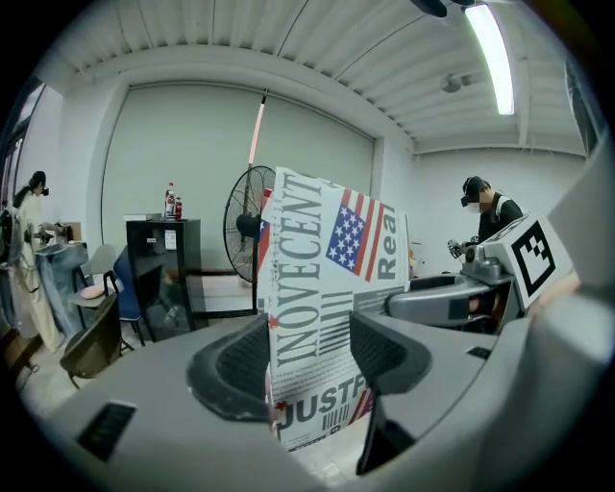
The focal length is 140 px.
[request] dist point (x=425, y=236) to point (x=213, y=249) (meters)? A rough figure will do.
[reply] 3.1
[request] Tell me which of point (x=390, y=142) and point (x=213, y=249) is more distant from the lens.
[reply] point (x=390, y=142)
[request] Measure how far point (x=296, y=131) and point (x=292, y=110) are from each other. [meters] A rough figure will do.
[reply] 0.3
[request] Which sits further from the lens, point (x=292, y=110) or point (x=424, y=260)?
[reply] point (x=424, y=260)
